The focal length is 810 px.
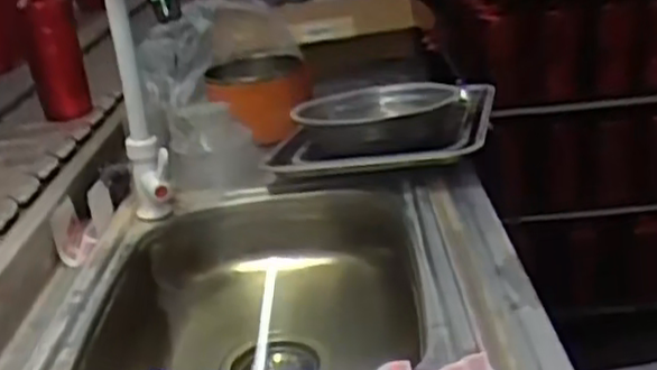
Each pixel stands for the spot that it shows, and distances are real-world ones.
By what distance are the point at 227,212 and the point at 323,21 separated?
53.2cm

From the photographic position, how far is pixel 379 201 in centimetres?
89.9

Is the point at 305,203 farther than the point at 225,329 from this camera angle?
Yes

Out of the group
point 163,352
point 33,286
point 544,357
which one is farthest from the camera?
point 163,352

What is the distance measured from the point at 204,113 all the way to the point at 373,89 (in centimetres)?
23.5

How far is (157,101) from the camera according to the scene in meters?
1.073

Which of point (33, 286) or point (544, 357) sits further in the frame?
point (33, 286)

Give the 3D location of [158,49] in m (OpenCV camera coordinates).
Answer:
(-0.226, -0.180, 1.082)

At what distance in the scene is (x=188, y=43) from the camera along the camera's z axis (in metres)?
1.116

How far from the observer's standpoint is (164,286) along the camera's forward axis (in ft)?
2.976

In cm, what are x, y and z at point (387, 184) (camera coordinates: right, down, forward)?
(6.5, 0.0, 89.4)

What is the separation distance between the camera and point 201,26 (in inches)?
44.21

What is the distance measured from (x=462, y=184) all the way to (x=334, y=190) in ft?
0.469

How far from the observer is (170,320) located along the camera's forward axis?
92.3 cm

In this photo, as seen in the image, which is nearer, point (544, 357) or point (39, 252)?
point (544, 357)

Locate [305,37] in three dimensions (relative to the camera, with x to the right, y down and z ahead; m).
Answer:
(-0.040, -0.254, 1.409)

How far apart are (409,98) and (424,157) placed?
0.208 m

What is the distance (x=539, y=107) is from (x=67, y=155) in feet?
3.180

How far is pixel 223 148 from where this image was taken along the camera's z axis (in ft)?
3.179

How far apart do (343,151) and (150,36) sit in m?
0.317

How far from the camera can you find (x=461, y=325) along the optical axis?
62.6 centimetres

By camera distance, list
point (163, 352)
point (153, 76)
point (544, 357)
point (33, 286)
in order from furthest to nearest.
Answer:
point (153, 76), point (163, 352), point (33, 286), point (544, 357)

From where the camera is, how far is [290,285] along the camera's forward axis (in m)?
0.848
